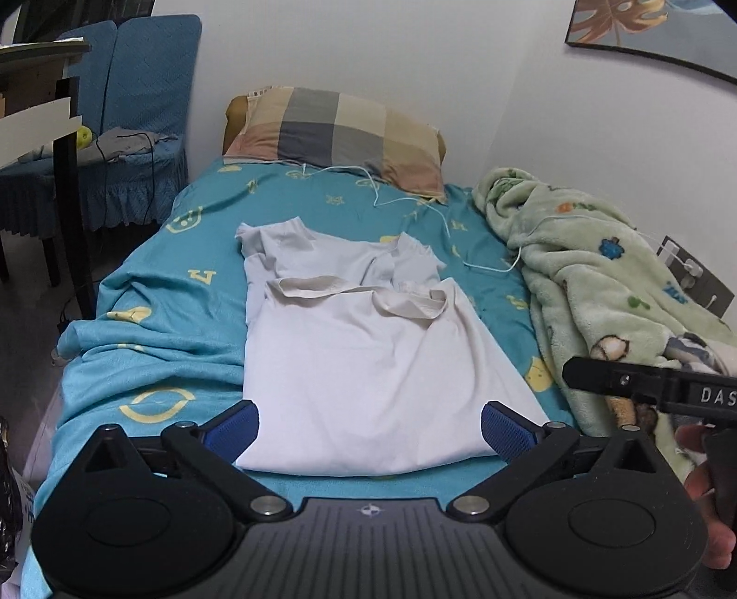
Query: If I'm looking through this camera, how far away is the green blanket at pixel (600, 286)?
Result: The camera is 44.7 cm from the green blanket at pixel (600, 286).
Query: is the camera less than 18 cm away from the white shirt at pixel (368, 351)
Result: nope
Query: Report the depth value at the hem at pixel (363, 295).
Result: 40.6 cm, roughly.
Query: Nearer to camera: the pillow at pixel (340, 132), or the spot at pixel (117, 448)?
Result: Looks like the spot at pixel (117, 448).
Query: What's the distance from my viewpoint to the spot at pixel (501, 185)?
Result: Roughly 95.8 cm from the viewpoint.
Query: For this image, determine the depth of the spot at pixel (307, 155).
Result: Depth: 100.3 cm.
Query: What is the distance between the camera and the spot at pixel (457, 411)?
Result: I'd say 30.9 cm.
